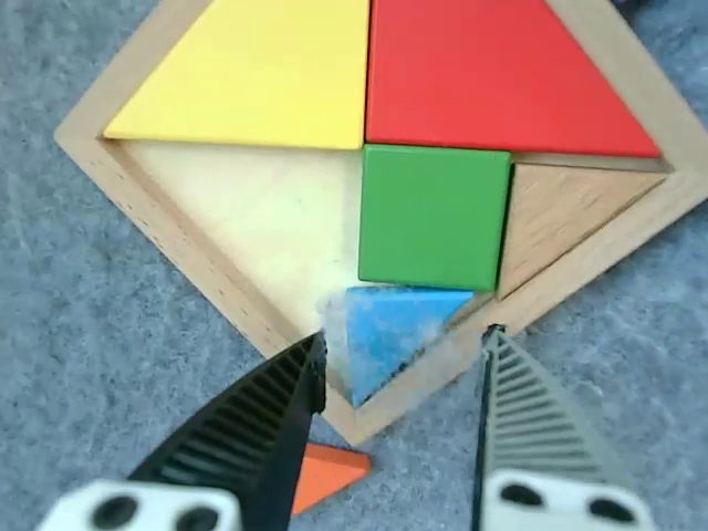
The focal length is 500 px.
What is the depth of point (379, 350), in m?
0.128
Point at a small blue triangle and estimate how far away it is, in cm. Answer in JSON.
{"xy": [389, 331], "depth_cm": 12.7}
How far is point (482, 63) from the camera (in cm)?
11.2
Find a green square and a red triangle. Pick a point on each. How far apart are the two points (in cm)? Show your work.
Green square: pixel (434, 215), depth ≈ 12.3 cm
Red triangle: pixel (497, 79), depth ≈ 11.2 cm
Gap across the image ≈ 3.2 cm
Depth gap = 12.3 - 11.2 = 1.1 cm
Straight-line distance = sqrt(gap across the image^2 + depth gap^2) = sqrt(3.2^2 + 1.1^2) = 3.4 cm
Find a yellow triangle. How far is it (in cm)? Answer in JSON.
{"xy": [264, 79], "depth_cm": 12.0}
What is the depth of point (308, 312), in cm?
14.4
